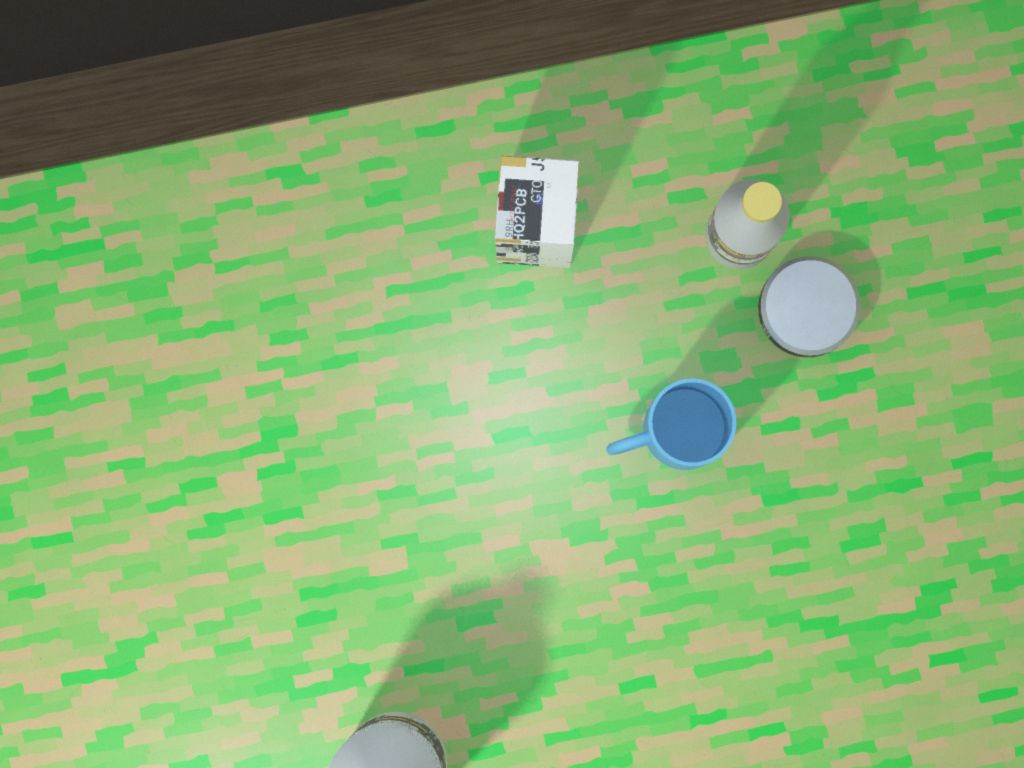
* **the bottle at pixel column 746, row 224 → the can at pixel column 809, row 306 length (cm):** 17
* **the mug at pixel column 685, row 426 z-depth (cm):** 241
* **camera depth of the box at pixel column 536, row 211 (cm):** 224
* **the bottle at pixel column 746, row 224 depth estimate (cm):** 224
